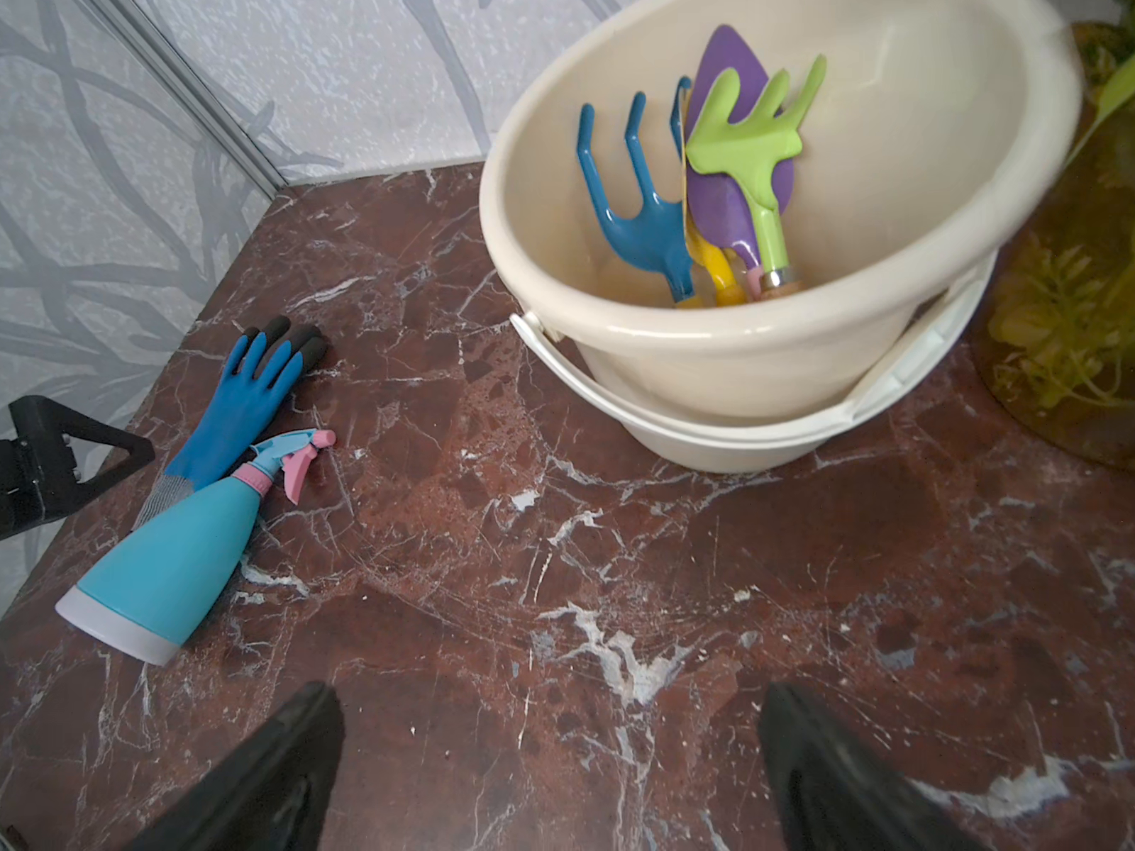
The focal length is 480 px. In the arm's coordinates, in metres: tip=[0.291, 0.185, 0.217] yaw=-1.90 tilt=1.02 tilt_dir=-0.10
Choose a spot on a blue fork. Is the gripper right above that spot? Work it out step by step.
Blue fork: pixel (646, 237)
Spot straight below the gripper: (679, 717)
Error right in the picture ≈ 0.022 m, after correcting for the viewing angle (in raw pixels, the point is left of the landing spot)
Error up in the picture ≈ 0.229 m
Picture right, in the arm's axes = (cos(yaw), sin(yaw)) = (cos(-1.90), sin(-1.90)) = (-0.323, -0.946)
Picture up, in the arm's axes = (-sin(yaw), cos(yaw)) = (0.946, -0.323)
Move = error right · picture right + error up · picture up = 0.022 · (-0.323, -0.946) + 0.229 · (0.946, -0.323) = (0.210, -0.095) m
Target = tip + move = (0.291, 0.185) + (0.210, -0.095) = (0.501, 0.090) m
Distance to move = √(0.210² + (-0.095)²) = 0.230 m
Lined up (within 0.02 m)? 0.230 ≥ 0.02, so no
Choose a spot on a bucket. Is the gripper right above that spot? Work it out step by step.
Bucket: pixel (940, 125)
Spot straight below the gripper: (679, 717)
Error right in the picture ≈ 0.151 m
Error up in the picture ≈ 0.204 m
Picture right, in the arm's axes = (cos(yaw), sin(yaw)) = (cos(-1.90), sin(-1.90)) = (-0.323, -0.946)
Picture up, in the arm's axes = (-sin(yaw), cos(yaw)) = (0.946, -0.323)
Move = error right · picture right + error up · picture up = 0.151 · (-0.323, -0.946) + 0.204 · (0.946, -0.323) = (0.144, -0.209) m
Target = tip + move = (0.291, 0.185) + (0.144, -0.209) = (0.435, -0.024) m
Distance to move = √(0.144² + (-0.209)²) = 0.254 m
Lined up (within 0.02 m)? 0.254 ≥ 0.02, so no
